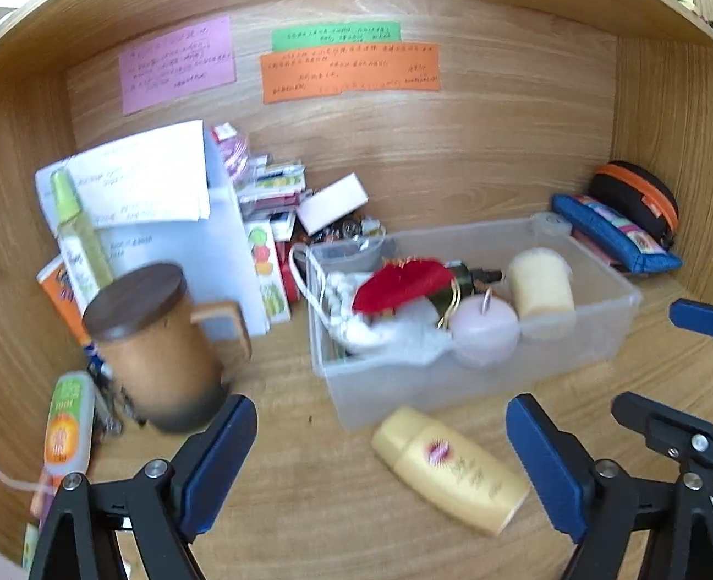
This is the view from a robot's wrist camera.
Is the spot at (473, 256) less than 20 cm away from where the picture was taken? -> No
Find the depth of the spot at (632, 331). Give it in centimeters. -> 27.2 cm
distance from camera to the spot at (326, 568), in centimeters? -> 14.7 cm
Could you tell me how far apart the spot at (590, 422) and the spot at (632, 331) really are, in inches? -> 5.8 in
